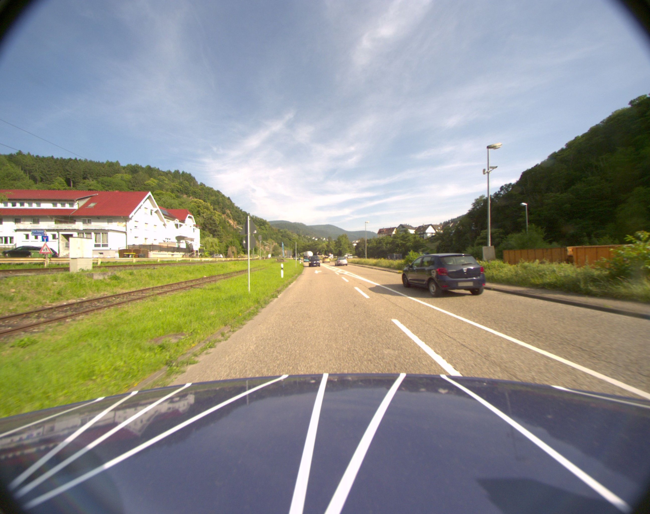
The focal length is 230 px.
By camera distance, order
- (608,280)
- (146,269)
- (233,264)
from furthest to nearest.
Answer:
(233,264)
(146,269)
(608,280)

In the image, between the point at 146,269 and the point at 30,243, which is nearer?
the point at 146,269

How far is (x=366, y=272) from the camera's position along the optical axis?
74.7 ft

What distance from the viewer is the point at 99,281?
10.7 m

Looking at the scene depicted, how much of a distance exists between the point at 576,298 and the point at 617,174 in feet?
328

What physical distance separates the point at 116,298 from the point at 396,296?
1118 cm

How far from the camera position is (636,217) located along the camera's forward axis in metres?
53.5

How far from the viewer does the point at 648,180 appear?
59.8m

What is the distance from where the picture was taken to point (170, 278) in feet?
49.7

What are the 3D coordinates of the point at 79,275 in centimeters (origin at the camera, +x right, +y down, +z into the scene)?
(-1135, 75, 1050)

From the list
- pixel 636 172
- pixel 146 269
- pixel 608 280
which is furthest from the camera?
pixel 636 172

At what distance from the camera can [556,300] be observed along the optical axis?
6.70 m

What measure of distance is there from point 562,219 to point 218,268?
3724 inches

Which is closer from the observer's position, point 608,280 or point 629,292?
point 629,292

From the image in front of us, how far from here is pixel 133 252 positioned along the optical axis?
107 ft

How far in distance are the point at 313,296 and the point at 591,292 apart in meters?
8.89

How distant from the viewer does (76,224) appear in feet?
106

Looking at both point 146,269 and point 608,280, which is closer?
point 608,280

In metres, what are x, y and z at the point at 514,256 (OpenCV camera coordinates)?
(19.22, -0.32, 23.31)

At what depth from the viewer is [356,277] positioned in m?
18.2

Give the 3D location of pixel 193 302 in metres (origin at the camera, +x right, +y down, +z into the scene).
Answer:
(-4.85, 1.58, 8.32)

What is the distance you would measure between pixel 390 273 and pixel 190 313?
17331 millimetres

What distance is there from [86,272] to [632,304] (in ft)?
65.5
